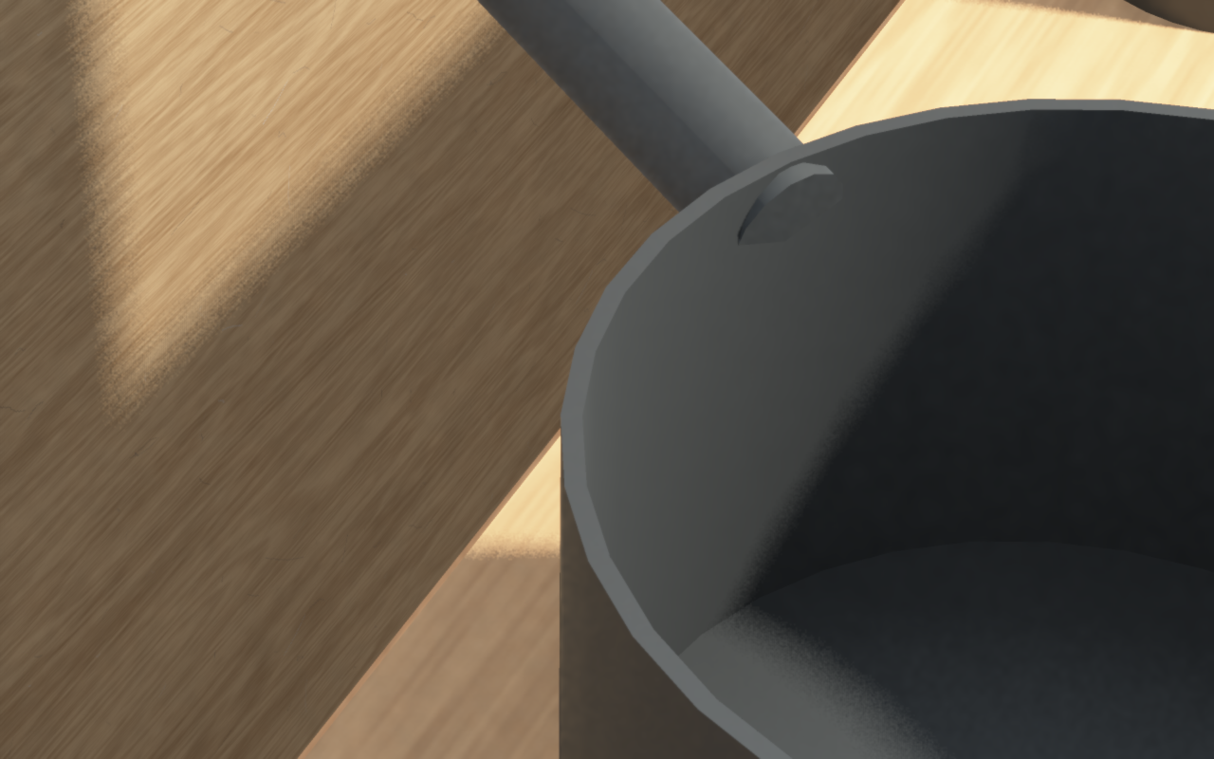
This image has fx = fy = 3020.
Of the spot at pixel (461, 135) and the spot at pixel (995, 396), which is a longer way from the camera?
the spot at pixel (461, 135)
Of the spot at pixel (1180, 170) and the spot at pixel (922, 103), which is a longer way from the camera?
the spot at pixel (922, 103)
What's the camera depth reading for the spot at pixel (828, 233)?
~479 mm
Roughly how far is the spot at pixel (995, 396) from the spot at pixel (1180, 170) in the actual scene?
~54 mm
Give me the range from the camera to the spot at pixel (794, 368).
~493 mm
